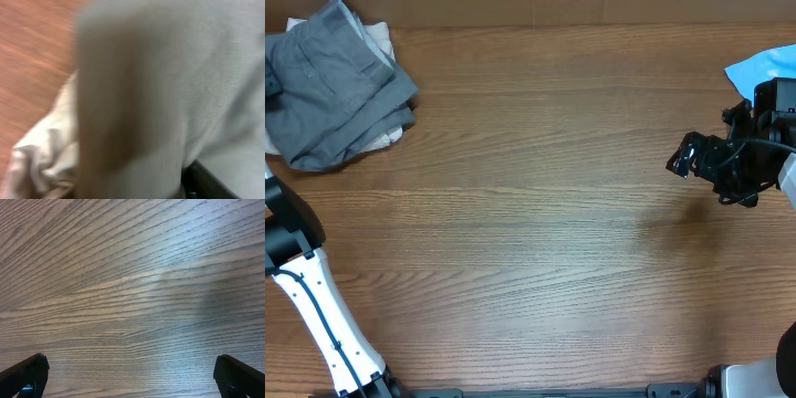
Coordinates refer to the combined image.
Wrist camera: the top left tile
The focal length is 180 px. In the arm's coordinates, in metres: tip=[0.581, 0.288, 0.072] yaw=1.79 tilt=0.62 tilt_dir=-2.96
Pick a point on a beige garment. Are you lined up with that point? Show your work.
Beige garment: pixel (41, 155)
Spot straight below the gripper: (148, 149)
Gap right in the picture ~ -0.090 m
Gap up in the picture ~ -0.005 m
Picture right, in the arm's axes = (cos(yaw), sin(yaw)) = (cos(1.79), sin(1.79)) = (-0.217, 0.976)
Picture up, in the arm's axes = (-sin(yaw), cos(yaw)) = (-0.976, -0.217)
Move = gap right * picture right + gap up * picture up = -0.090 * (-0.217, 0.976) + (-0.005) * (-0.976, -0.217) = (0.024, -0.087) m
New position = tip + move = (0.581, 0.288) + (0.024, -0.087) = (0.605, 0.201) m
Distance to move = sqrt(0.024**2 + (-0.087)**2) = 0.090 m
Lined up (within 0.02 m)? 0.090 >= 0.02, so no
